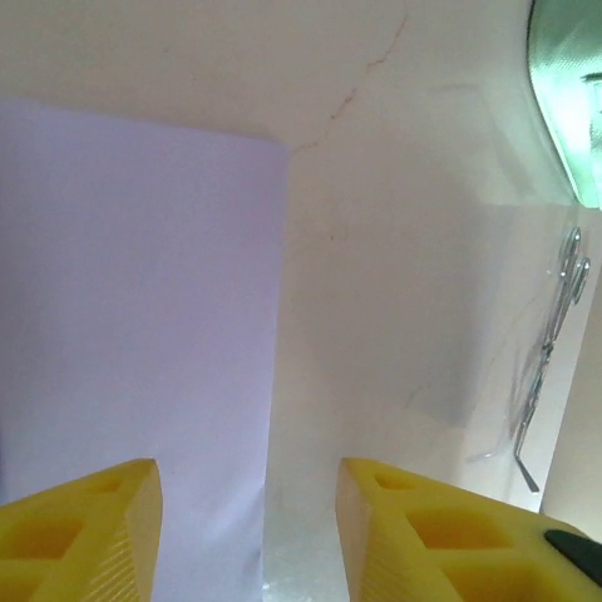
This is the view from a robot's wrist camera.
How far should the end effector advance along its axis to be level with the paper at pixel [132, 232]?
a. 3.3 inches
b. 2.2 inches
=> b
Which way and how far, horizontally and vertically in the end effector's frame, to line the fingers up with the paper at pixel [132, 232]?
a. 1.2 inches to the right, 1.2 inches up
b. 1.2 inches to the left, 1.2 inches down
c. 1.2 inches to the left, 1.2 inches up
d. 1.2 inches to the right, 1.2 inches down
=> c
